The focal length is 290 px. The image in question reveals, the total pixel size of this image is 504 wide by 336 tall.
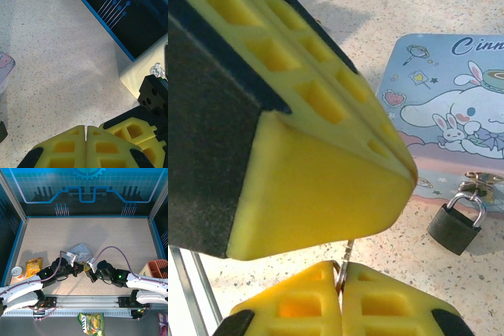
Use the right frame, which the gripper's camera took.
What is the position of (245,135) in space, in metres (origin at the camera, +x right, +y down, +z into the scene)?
(-0.013, -0.005, 0.042)

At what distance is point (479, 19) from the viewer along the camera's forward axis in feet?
1.166

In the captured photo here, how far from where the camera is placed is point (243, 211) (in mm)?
49

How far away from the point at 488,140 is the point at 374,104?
0.141 metres

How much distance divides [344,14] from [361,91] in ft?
1.365

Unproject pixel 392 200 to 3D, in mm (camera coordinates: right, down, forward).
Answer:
(12, 7, 62)

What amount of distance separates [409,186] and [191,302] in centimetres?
26.8

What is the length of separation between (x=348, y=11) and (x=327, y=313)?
461 millimetres

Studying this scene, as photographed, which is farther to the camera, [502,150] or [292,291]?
[502,150]

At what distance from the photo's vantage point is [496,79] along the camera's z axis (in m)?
0.207

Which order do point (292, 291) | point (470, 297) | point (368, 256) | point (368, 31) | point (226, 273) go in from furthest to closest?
1. point (368, 31)
2. point (226, 273)
3. point (368, 256)
4. point (470, 297)
5. point (292, 291)

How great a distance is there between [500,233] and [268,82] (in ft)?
0.775

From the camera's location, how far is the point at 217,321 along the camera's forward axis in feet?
0.782

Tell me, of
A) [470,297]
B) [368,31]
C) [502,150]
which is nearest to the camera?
[502,150]

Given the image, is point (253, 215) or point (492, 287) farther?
point (492, 287)

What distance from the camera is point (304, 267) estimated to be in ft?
0.804

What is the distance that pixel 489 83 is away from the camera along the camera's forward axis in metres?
0.208

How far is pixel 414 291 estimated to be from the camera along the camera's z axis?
7.1cm

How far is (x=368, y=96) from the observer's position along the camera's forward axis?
0.249 ft

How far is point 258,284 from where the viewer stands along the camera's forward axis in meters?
0.247

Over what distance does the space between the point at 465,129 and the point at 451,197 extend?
0.193ft

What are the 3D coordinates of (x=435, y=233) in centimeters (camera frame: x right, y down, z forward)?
(7.8, 5.2, 22.2)

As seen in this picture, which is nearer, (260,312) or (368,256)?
(260,312)
